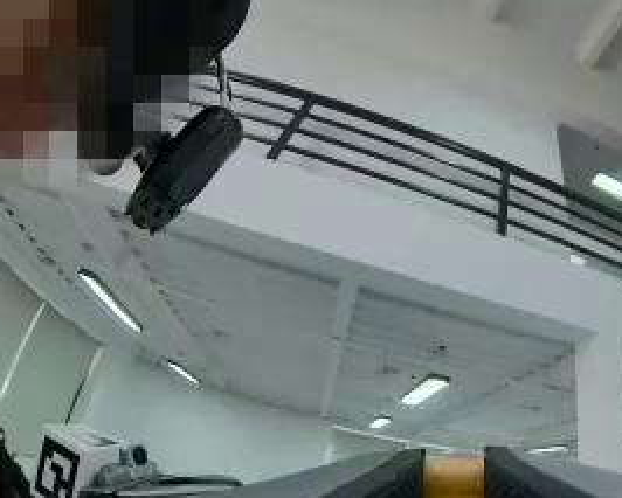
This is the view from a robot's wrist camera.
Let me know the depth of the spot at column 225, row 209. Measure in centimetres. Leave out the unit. 181.6
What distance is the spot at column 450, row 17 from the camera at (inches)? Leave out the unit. 143.1
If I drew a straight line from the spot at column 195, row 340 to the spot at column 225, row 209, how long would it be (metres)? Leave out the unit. 3.154
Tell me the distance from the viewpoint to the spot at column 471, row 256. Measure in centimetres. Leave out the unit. 169.6
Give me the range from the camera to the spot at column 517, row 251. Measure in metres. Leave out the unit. 1.724
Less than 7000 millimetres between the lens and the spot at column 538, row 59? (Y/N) Y
